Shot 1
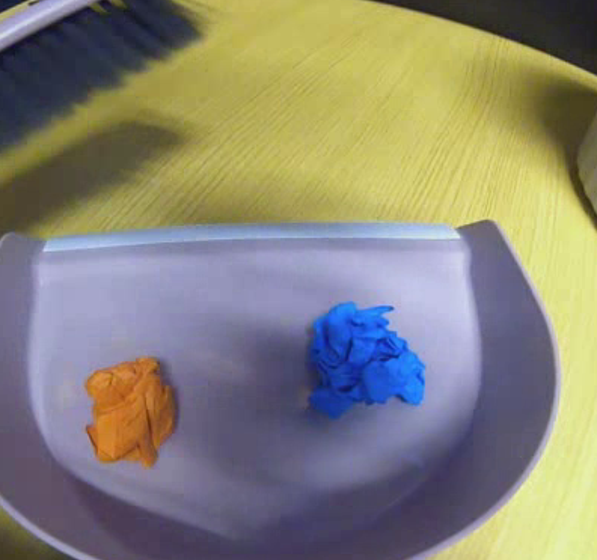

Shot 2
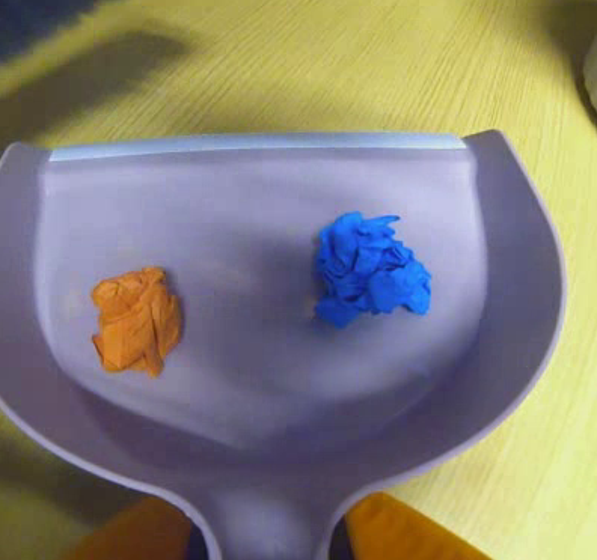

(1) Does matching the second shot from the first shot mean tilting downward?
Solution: yes
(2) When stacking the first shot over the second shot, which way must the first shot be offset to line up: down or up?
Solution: up
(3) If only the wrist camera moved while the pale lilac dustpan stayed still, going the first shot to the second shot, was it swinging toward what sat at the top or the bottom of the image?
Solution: the bottom
